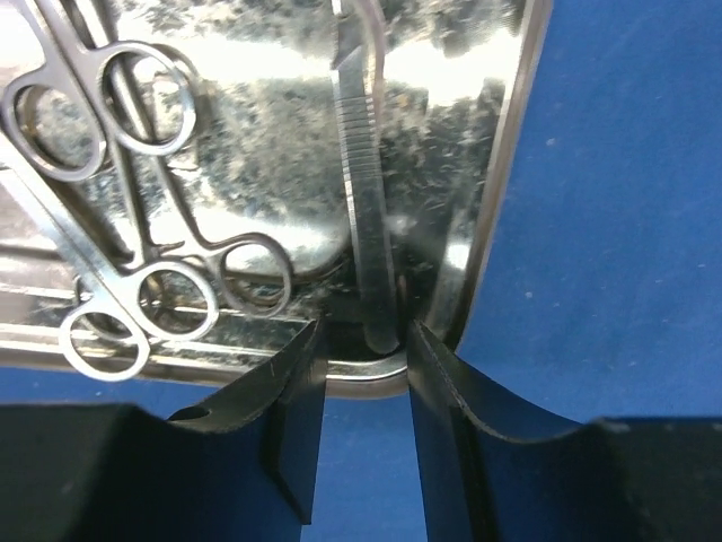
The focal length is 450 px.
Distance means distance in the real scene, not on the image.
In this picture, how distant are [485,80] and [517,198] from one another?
3.6 centimetres

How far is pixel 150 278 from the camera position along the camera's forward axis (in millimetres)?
146

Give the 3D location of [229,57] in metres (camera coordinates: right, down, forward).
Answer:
(-0.038, -0.060, 0.119)

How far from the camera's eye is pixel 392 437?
177mm

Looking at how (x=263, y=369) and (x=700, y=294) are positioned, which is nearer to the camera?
(x=263, y=369)

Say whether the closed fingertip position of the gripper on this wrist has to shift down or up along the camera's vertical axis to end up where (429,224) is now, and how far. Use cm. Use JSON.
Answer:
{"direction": "up", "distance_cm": 3.5}

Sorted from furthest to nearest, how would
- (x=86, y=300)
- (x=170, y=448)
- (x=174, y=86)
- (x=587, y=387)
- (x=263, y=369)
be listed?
(x=587, y=387)
(x=86, y=300)
(x=174, y=86)
(x=263, y=369)
(x=170, y=448)

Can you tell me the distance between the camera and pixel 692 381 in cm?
16.5

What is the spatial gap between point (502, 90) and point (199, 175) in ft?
0.297

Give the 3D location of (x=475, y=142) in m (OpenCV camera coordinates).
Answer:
(0.030, -0.039, 0.127)

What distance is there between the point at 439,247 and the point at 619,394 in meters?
0.095

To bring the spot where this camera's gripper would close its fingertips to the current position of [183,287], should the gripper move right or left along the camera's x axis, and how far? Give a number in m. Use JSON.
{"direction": "left", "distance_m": 0.061}

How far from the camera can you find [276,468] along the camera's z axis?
0.234ft

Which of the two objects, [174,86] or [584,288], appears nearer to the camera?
[174,86]

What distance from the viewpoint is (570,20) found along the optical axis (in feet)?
0.379

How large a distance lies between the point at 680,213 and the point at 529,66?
6.9 cm

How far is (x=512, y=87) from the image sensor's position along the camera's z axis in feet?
0.393

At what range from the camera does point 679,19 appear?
0.115 metres

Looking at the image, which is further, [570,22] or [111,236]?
[111,236]

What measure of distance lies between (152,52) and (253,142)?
0.034 meters

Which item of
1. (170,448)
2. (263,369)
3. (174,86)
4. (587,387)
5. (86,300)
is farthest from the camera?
(587,387)

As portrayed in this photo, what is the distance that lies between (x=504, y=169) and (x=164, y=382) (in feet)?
0.462

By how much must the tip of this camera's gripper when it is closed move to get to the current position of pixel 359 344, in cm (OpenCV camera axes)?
(-0.2, 0.5, 0.6)

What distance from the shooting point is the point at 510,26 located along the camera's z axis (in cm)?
11.4

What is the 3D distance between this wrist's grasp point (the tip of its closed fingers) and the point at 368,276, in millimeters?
19

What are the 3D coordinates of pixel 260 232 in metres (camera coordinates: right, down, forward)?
(-0.035, -0.014, 0.140)

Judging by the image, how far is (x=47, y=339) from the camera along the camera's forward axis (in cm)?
15.4
